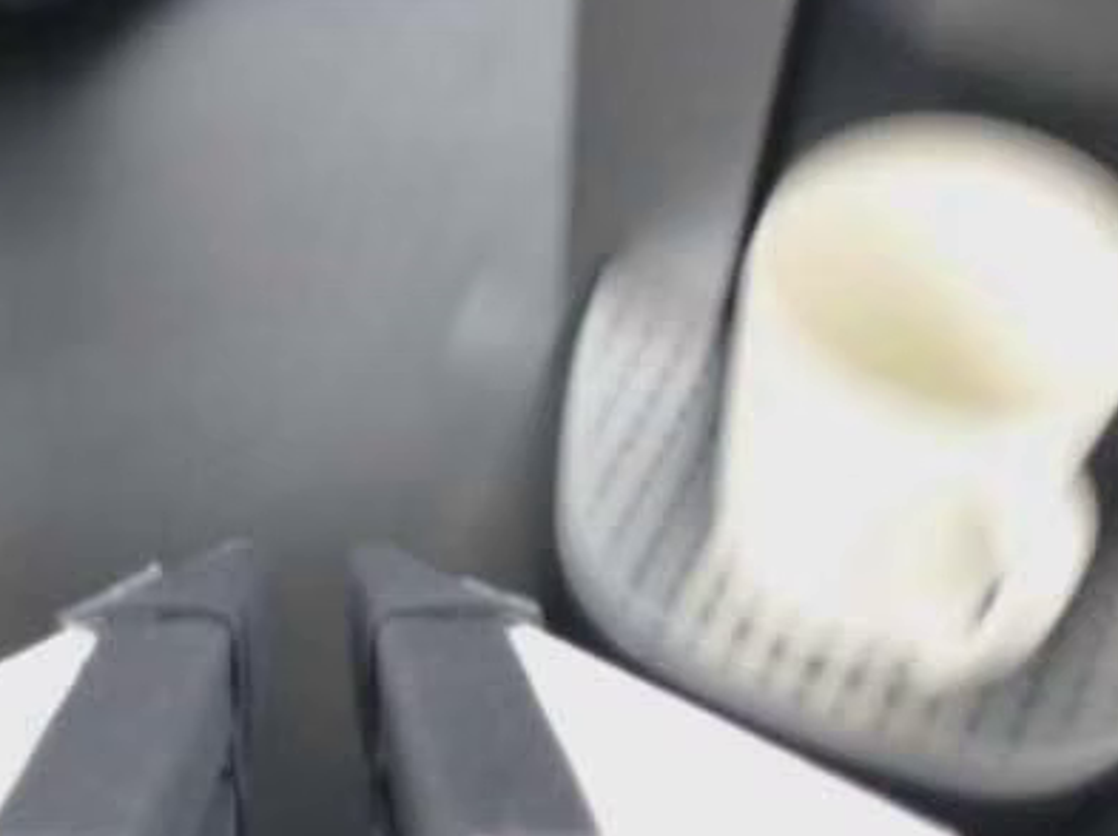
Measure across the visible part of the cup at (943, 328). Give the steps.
Real size: about 12.0 cm
Edges: (838, 654), (1009, 127)
Apparent size = sqrt((1009 - 838)^2 + (654 - 127)^2) = 554 px
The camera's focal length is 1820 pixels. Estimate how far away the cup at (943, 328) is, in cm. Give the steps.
Distance = focal length * real size / apparent size = 1820 * 12.0 / 554 = 39.4 cm
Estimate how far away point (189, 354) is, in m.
0.526
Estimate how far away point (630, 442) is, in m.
0.451
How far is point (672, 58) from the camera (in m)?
0.416
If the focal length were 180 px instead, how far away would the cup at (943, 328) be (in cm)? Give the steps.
Distance = focal length * real size / apparent size = 180 * 12.0 / 554 = 3.9 cm
